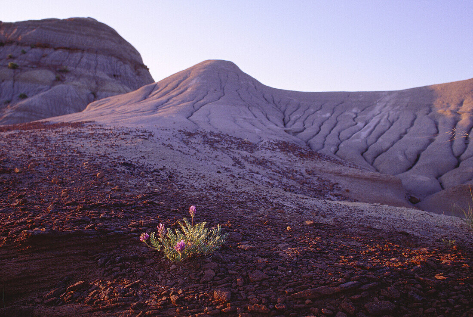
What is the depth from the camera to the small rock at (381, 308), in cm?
216.4
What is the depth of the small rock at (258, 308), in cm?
216.0
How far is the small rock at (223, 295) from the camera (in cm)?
230.3
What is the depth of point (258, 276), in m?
2.54
